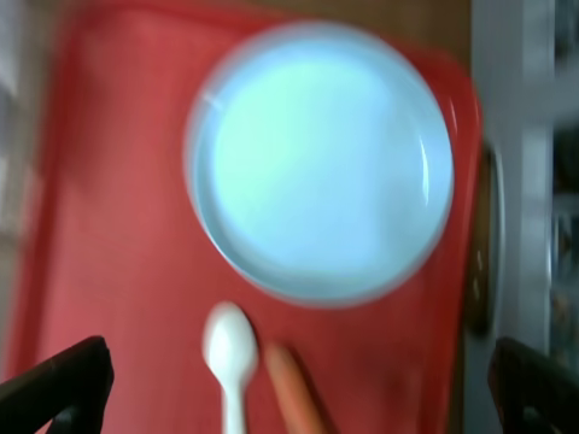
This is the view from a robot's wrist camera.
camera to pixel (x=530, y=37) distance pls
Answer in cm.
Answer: I'd estimate 26.2 centimetres.
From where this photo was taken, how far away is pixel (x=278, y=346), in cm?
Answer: Around 28.3 centimetres.
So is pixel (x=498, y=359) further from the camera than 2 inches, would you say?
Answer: yes
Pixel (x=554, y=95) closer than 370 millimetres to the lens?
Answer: yes
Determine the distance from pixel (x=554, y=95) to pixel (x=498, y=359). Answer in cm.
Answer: 22.3 centimetres
